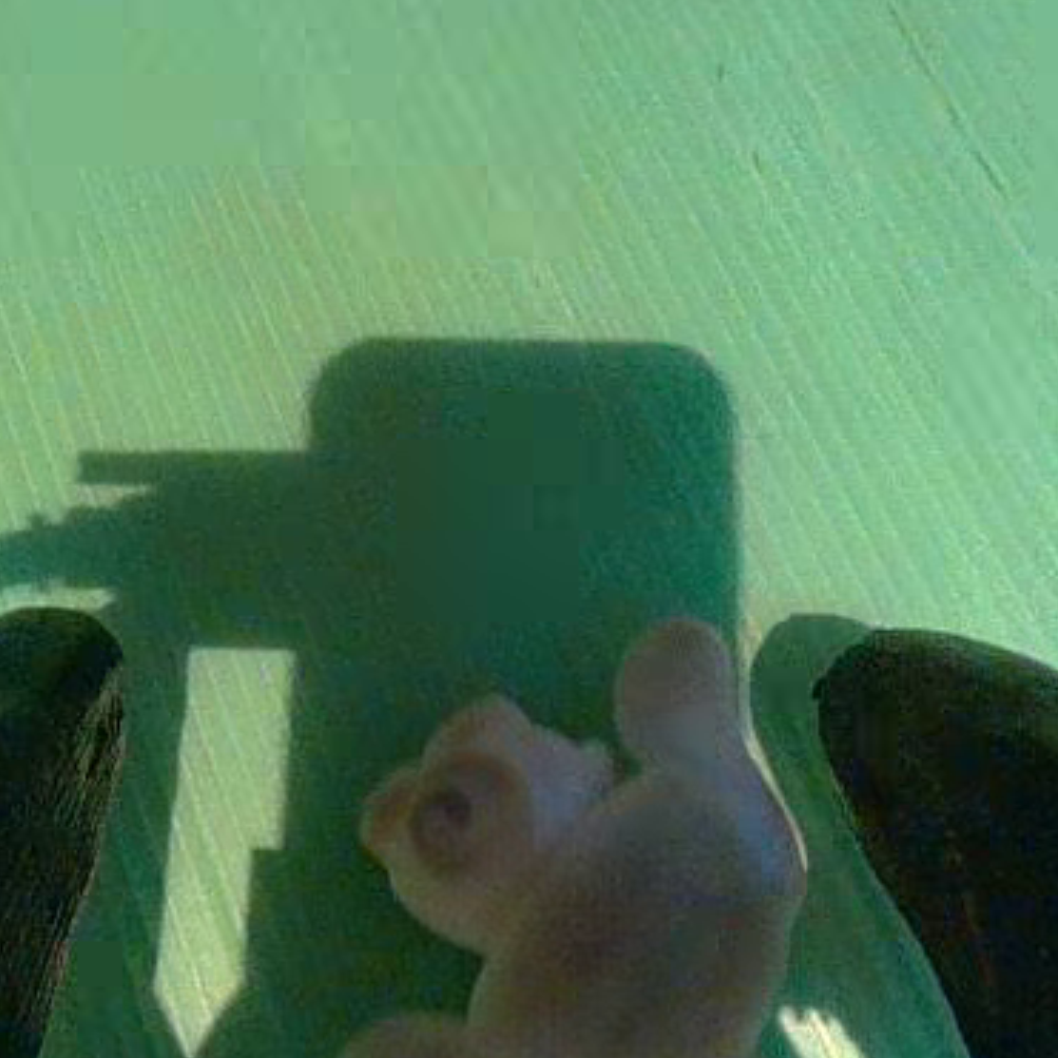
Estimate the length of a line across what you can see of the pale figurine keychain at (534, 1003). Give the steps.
True size ~ 4.2 cm
Edge pixels: (340, 1055), (789, 936)
Size in the image = sqrt((789 - 340)**2 + (1055 - 936)**2) = 465 px
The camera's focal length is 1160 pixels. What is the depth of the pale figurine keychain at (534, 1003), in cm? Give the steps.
Depth = focal length * true size / size in the image = 1160 * 4.2 / 465 = 10.5 cm
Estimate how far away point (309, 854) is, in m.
0.114
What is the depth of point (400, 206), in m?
0.131
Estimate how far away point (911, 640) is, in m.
0.093
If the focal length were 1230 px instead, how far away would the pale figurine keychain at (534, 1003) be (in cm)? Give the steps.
Depth = focal length * true size / size in the image = 1230 * 4.2 / 465 = 11.1 cm
